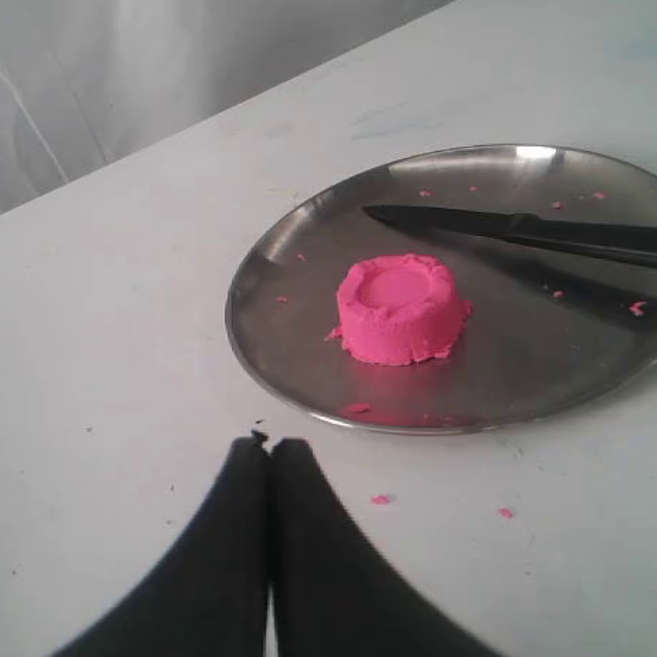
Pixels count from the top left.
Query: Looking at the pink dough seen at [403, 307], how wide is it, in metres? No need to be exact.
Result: Looks like 0.07 metres.
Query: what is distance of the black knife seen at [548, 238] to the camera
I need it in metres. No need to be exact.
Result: The depth is 0.37 metres.
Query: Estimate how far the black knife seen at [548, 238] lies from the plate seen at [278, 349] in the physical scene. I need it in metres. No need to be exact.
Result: About 0.16 metres, straight-line.
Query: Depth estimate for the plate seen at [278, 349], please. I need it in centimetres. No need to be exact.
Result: The depth is 39 centimetres.
